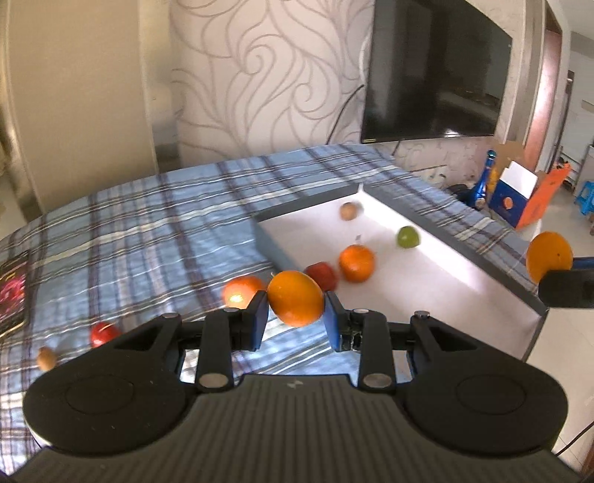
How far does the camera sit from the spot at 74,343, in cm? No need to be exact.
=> 20 centimetres
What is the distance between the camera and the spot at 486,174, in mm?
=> 1056 millimetres
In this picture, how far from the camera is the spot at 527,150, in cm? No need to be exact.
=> 156 centimetres
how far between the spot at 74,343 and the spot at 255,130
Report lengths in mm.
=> 574 millimetres
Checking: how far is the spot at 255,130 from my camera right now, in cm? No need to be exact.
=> 63 centimetres
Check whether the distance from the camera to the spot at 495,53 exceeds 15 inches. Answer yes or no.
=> yes
